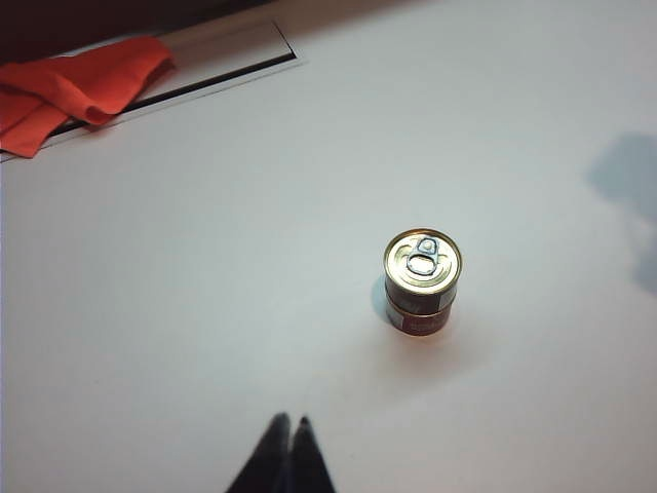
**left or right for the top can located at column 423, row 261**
right

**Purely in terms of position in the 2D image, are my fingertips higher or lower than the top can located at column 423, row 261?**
lower

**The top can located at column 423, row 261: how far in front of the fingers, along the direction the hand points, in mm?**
217 millimetres

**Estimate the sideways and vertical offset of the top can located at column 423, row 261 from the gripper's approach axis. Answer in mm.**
right: 68 millimetres, then down: 87 millimetres

